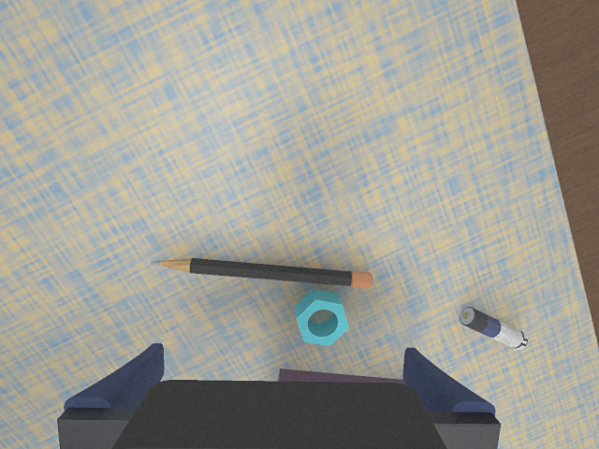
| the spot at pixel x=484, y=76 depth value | 8.4 inches |
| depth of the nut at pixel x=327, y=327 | 9.5 inches |
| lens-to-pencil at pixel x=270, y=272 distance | 8.8 inches |
